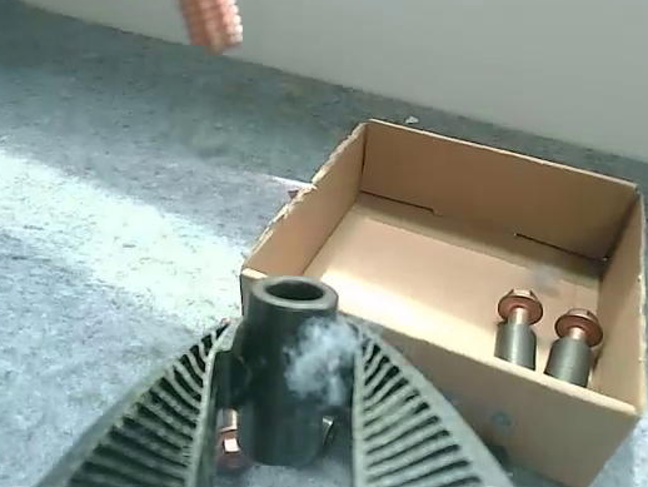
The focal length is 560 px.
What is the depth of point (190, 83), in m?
0.498
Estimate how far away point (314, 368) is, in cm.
10.7
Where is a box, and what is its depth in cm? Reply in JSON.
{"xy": [423, 224], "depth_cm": 34.1}
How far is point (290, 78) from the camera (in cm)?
51.5
